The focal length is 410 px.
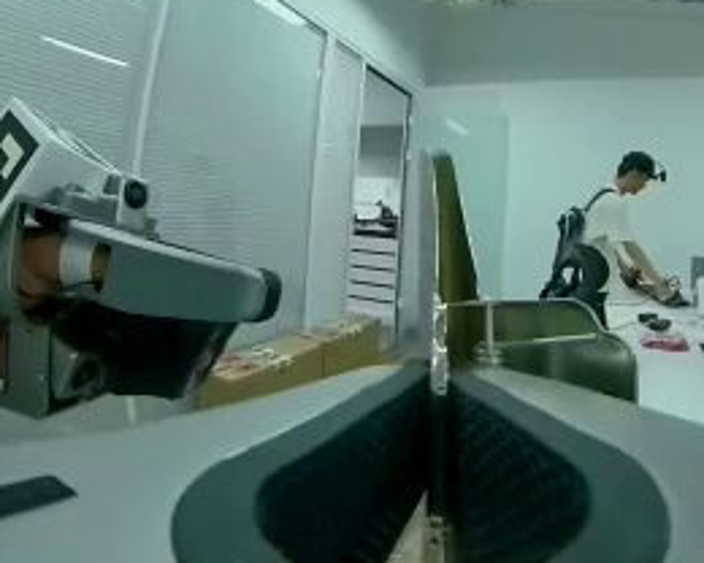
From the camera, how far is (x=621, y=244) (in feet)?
6.338

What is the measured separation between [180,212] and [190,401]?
89.8 cm

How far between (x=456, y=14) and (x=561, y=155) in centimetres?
187.1

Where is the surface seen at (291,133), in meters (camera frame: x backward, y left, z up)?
(-2.283, 0.375, 0.836)

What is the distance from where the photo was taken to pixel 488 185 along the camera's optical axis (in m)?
3.402

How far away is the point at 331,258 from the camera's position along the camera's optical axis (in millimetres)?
2823

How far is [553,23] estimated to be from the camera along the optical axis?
9.720ft

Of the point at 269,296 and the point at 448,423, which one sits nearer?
the point at 448,423

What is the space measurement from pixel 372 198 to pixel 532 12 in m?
2.423

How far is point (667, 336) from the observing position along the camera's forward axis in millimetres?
1318

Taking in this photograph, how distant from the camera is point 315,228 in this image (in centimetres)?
262.2

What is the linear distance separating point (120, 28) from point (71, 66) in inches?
10.17

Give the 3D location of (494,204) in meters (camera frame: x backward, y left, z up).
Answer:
(-3.391, -1.239, 0.644)

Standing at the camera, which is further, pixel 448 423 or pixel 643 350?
pixel 643 350

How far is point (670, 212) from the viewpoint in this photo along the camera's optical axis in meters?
2.635

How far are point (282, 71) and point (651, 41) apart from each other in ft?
10.424

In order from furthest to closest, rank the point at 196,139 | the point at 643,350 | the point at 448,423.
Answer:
1. the point at 196,139
2. the point at 643,350
3. the point at 448,423

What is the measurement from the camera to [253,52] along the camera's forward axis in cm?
191.7

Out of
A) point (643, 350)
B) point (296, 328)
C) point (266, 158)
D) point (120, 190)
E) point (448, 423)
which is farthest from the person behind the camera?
point (296, 328)

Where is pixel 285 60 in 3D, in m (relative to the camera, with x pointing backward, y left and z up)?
(-2.123, 0.422, 1.231)

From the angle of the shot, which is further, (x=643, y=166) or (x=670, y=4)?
(x=670, y=4)

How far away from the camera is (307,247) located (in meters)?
2.592

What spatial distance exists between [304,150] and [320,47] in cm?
68.9
